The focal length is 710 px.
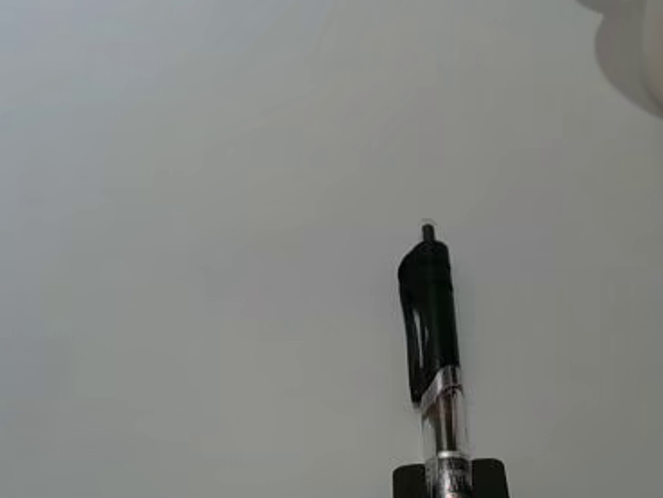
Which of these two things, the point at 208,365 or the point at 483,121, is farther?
the point at 483,121

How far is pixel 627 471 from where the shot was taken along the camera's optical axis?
0.18 m

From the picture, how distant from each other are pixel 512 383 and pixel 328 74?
14.2cm

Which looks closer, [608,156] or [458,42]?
[608,156]

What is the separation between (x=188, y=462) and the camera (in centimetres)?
20.5

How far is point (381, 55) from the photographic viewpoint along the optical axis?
27.7 centimetres

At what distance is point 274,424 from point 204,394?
0.078 feet

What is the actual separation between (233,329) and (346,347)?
0.04 meters

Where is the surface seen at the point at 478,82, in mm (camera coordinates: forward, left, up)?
(260, -55, 62)

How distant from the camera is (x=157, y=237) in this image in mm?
249

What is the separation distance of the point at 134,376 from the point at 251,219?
0.205ft

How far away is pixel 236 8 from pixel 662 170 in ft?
0.61

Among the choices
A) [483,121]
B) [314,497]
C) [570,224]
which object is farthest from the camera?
[483,121]

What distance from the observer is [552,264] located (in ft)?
0.70

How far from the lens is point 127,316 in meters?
0.23

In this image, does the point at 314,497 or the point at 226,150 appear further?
the point at 226,150

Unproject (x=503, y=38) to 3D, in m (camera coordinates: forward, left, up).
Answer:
(0.270, -0.067, 0.082)

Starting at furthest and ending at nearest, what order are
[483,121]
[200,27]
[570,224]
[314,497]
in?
[200,27], [483,121], [570,224], [314,497]

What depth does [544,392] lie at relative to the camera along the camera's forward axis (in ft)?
0.63

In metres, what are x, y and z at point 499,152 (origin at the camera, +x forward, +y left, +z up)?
(0.241, -0.058, 0.033)

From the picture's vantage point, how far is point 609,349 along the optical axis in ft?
0.64

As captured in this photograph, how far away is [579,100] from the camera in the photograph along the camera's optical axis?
9.72 inches

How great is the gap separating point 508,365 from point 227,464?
83 millimetres
